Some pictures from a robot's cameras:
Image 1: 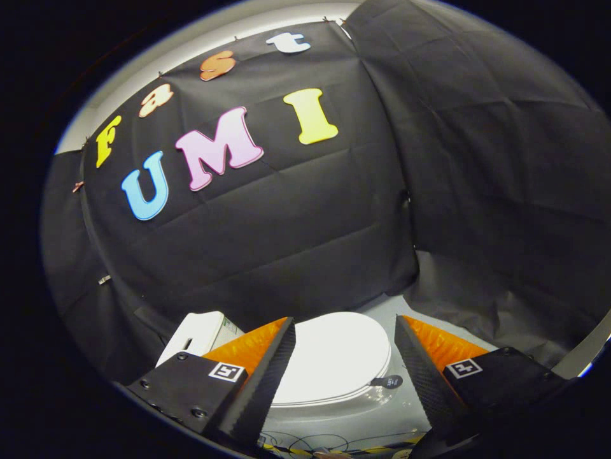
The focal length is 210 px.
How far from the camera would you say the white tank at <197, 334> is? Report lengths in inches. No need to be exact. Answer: 20
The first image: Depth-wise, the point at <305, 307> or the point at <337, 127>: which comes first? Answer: point at <337, 127>
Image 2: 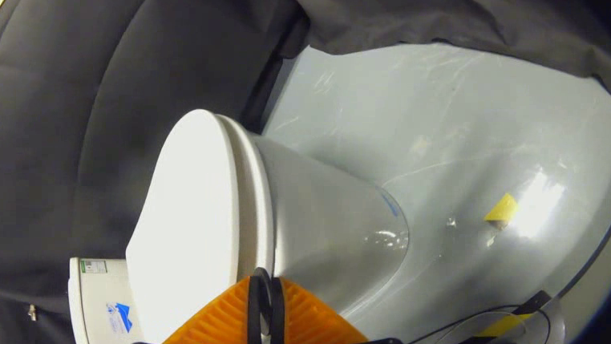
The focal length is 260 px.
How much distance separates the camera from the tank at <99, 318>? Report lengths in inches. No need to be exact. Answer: 12
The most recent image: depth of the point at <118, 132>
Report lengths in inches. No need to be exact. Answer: 22
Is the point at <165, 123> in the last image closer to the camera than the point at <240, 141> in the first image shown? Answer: yes
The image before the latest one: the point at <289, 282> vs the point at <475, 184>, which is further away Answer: point at <289, 282>
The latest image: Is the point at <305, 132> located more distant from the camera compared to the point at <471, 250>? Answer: yes
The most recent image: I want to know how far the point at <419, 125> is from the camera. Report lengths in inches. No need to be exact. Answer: 18
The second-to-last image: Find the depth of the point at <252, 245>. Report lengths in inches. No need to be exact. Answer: 34
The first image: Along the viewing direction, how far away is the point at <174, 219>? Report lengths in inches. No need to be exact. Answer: 32
